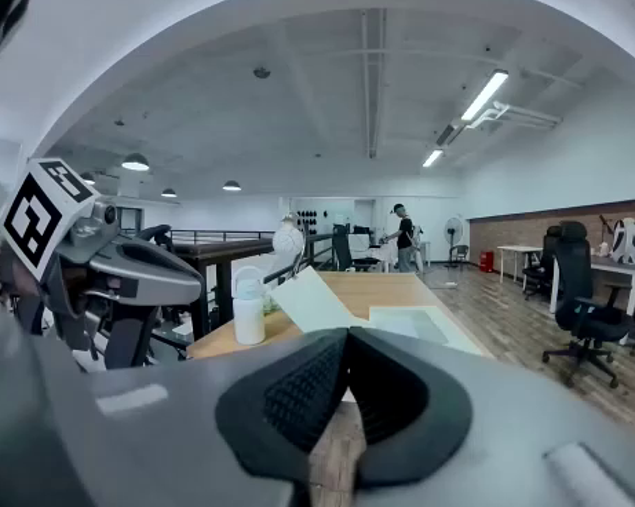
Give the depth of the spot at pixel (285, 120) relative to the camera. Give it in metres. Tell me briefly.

Looking through the camera, the spot at pixel (285, 120) is about 4.21 meters away.

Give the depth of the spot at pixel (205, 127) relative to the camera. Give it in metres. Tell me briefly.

Looking through the camera, the spot at pixel (205, 127) is about 4.45 meters away.

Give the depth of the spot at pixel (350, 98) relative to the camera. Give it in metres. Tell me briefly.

Looking through the camera, the spot at pixel (350, 98) is about 3.25 meters away.

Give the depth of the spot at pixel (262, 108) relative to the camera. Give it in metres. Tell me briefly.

Looking through the camera, the spot at pixel (262, 108) is about 3.70 meters away.

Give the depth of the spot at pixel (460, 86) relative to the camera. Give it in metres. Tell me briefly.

Looking through the camera, the spot at pixel (460, 86) is about 2.23 meters away.

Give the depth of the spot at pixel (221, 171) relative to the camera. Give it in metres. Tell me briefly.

Looking through the camera, the spot at pixel (221, 171) is about 6.04 meters away.

